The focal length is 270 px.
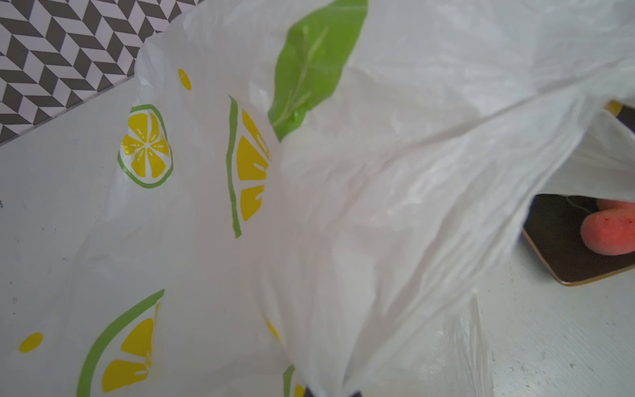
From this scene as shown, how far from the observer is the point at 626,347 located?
0.23 metres

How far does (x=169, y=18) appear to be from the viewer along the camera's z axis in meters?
0.43

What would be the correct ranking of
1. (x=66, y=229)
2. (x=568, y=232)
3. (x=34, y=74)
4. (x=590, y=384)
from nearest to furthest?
(x=590, y=384), (x=568, y=232), (x=66, y=229), (x=34, y=74)

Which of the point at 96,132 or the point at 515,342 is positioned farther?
the point at 96,132

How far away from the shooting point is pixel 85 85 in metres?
0.42

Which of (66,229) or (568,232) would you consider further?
(66,229)

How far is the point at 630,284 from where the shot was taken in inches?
9.58

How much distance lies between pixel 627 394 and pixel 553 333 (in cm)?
5.9

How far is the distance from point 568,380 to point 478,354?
0.07m

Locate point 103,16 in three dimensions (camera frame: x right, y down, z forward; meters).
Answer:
(-0.309, -0.245, 0.385)

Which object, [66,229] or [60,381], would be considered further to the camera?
[66,229]

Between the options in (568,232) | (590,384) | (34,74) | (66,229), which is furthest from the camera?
(34,74)

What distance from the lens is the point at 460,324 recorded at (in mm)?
240

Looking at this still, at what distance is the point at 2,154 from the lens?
0.37 meters

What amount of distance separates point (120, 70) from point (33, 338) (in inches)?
14.52

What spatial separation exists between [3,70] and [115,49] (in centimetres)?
13.5

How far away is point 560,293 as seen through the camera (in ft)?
0.81

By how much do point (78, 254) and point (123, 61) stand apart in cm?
30.0

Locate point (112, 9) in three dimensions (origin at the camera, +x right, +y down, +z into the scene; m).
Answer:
(-0.296, -0.255, 0.386)

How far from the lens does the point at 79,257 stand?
0.29 metres

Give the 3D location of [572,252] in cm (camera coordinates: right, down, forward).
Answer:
(23.2, 4.5, 24.8)

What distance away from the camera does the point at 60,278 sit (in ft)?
0.93

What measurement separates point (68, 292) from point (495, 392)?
1.352 feet
